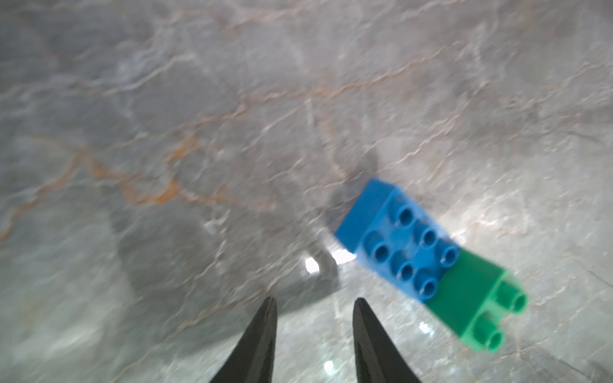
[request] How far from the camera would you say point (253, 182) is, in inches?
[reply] about 3.3 inches
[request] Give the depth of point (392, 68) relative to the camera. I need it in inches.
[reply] about 3.7 inches
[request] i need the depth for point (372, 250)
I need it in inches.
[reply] about 3.3 inches
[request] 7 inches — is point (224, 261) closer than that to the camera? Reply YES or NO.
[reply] YES
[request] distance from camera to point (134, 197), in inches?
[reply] about 2.9 inches
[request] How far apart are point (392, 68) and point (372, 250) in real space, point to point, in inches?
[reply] about 2.9 inches
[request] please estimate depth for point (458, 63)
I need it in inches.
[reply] about 4.0 inches
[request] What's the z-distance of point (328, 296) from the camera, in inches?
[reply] about 4.1 inches
